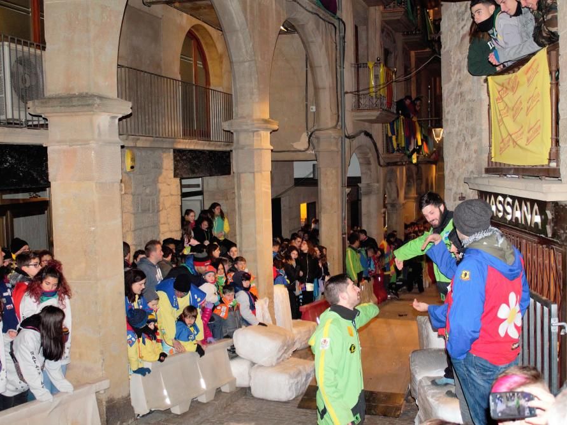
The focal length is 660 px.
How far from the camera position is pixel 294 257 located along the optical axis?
44.4ft

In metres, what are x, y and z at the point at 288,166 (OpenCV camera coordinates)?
(0.18, -1.58, 22.51)

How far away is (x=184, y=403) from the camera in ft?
26.9

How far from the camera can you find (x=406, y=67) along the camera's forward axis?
2897cm

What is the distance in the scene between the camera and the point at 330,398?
16.0 ft

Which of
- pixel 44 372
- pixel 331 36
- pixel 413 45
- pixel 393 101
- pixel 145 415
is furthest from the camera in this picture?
pixel 413 45

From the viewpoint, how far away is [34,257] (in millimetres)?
7890

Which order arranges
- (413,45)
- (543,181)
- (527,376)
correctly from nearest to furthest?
(527,376) < (543,181) < (413,45)

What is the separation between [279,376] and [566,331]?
4.29 m

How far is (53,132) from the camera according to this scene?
7.35 m

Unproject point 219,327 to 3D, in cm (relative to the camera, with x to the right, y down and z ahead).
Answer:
(-93, 168, 957)

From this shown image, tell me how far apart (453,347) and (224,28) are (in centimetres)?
853

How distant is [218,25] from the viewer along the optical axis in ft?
53.7

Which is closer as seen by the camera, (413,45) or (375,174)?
(375,174)

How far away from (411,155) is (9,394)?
20.5 meters

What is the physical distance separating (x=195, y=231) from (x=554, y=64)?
375 inches

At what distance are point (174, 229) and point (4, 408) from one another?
8672mm

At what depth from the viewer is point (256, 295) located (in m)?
10.8

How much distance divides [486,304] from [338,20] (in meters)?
14.5

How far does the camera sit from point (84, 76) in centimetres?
720

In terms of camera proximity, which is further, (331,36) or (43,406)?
(331,36)

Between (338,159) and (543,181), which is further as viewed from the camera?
(338,159)

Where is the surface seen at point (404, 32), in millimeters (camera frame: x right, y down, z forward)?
(5049, -7493, 27312)
